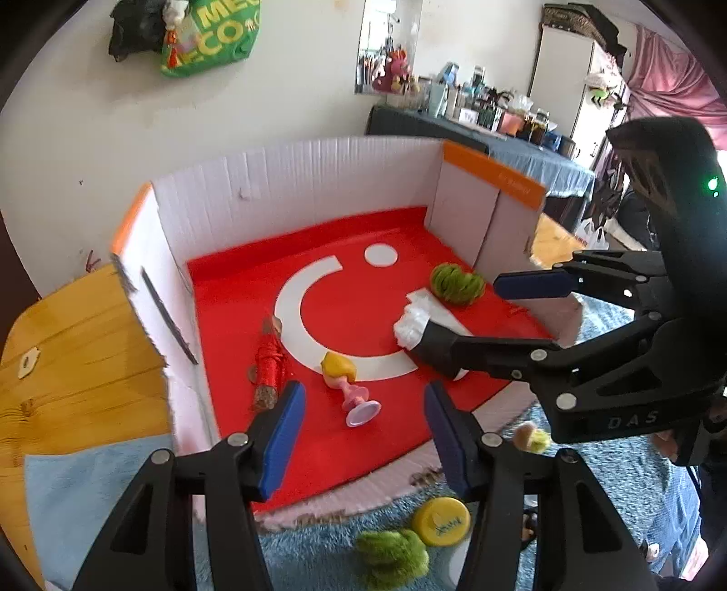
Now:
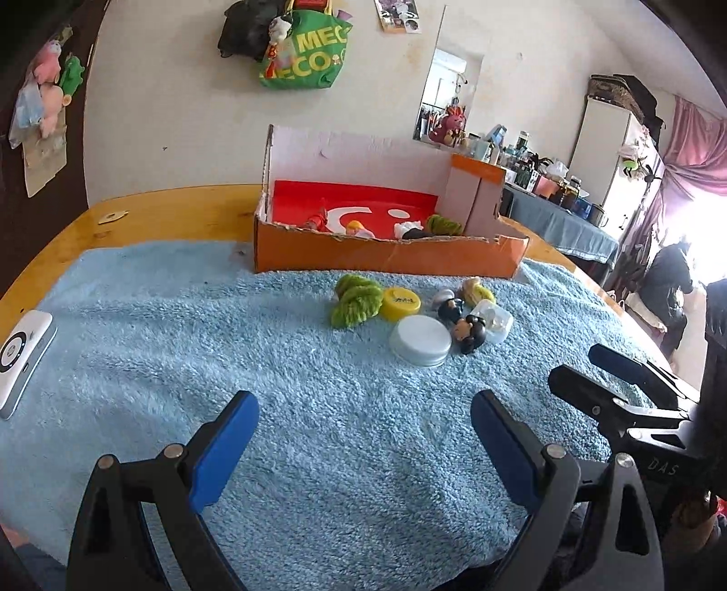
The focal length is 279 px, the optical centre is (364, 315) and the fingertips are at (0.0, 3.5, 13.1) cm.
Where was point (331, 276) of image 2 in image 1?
[338, 527]
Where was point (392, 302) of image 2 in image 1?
[436, 537]
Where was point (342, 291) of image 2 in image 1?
[367, 556]
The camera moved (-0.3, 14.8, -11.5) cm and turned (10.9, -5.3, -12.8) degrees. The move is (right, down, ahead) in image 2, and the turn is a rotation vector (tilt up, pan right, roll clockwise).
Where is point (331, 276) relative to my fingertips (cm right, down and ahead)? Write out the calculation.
Same point in image 1: (338, 527)
Lens distortion: too large to triangulate
Depth by eye ≈ 21.2 cm
Right of the camera = (x − centre x) × depth ÷ focal length = (331 − 364) × 21.2 ÷ 279 = -2.5 cm
Down from the camera = (y − centre y) × depth ÷ focal length = (276 − 315) × 21.2 ÷ 279 = -3.0 cm
Offset = (right, down, depth) − fingertips = (-2.5, -3.0, 21.2) − (0.0, 3.5, 13.1) = (-2.5, -6.5, 8.1) cm
Between the fingers? no
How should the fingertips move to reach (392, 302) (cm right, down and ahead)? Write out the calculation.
Same point in image 1: (436, 537)
Lens distortion: too large to triangulate
Depth by eye ≈ 19.4 cm
Right of the camera = (x − centre x) × depth ÷ focal length = (392 − 364) × 19.4 ÷ 279 = 1.9 cm
Down from the camera = (y − centre y) × depth ÷ focal length = (302 − 315) × 19.4 ÷ 279 = -0.9 cm
Offset = (right, down, depth) − fingertips = (1.9, -0.9, 19.4) − (0.0, 3.5, 13.1) = (1.9, -4.4, 6.3) cm
Between the fingers? no
